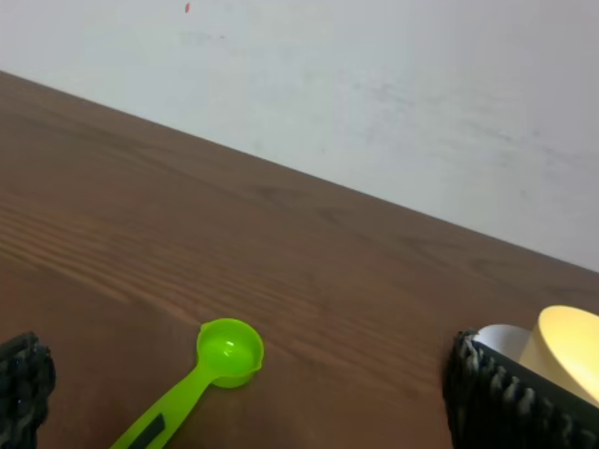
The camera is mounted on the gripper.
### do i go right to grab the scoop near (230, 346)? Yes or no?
No.

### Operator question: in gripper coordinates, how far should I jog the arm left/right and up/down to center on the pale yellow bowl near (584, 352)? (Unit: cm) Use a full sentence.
The in-plane displacement from the gripper axis to the pale yellow bowl near (584, 352) amounts to 26.2 centimetres to the right and 16.9 centimetres down.

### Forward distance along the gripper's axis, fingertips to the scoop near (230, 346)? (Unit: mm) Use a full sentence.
Ignoring sideways offset, the scoop near (230, 346) is ahead of the fingertips along the gripper's pointing direction by 161 millimetres.

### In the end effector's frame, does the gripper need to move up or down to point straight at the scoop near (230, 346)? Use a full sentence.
For pointing at the scoop near (230, 346), the required vertical shift in the tool frame is down.

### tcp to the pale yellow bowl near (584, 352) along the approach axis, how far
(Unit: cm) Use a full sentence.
The fingertips would come level with the pale yellow bowl near (584, 352) after a forward move of 17.8 centimetres.

